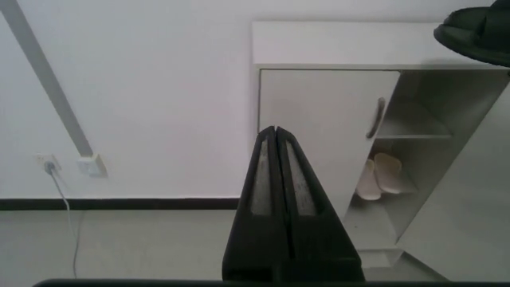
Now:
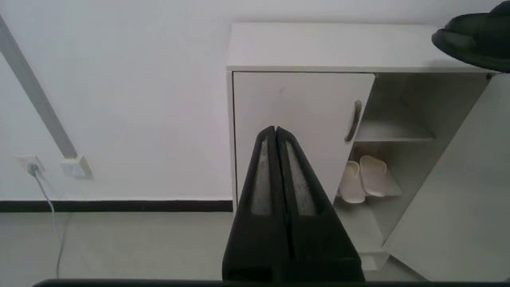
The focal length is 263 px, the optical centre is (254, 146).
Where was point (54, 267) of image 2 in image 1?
[70, 264]
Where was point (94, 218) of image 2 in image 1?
[108, 215]
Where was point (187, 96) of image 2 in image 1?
[204, 94]
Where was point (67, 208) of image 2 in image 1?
[82, 206]
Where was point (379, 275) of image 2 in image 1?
[392, 272]
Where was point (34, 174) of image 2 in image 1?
[50, 172]
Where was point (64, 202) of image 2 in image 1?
[80, 200]
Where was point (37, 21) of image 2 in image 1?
[59, 22]
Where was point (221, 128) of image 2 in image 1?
[236, 126]
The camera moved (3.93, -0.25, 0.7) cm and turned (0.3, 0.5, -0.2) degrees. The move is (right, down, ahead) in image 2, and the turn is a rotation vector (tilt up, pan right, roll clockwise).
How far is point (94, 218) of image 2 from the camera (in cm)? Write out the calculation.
In image 1: (108, 215)
Lens distortion: small
With the camera's turn undone = (108, 215) rotated by (-0.3, -0.5, 0.2) degrees = (105, 216)
Shift in x = 105 - 94 = 11 px
Pixels from centre = 105 - 254 = -149 px
Depth = (focal length × move right - pixels from centre × move ahead) / shift = (263 × 3.93 - (-149) × 0.7) / 11 = (1033.59 - (-104.3)) / 11 = 1137.89 / 11 = 103.4 cm
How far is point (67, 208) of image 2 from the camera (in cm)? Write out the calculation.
In image 1: (82, 206)
Lens distortion: small
With the camera's turn undone = (82, 206) rotated by (-0.3, -0.5, 0.2) degrees = (78, 207)
Shift in x = 78 - 67 = 11 px
Pixels from centre = 78 - 254 = -176 px
Depth = (focal length × move right - pixels from centre × move ahead) / shift = (263 × 3.93 - (-176) × 0.7) / 11 = (1033.59 - (-123.2)) / 11 = 1156.79 / 11 = 105.2 cm
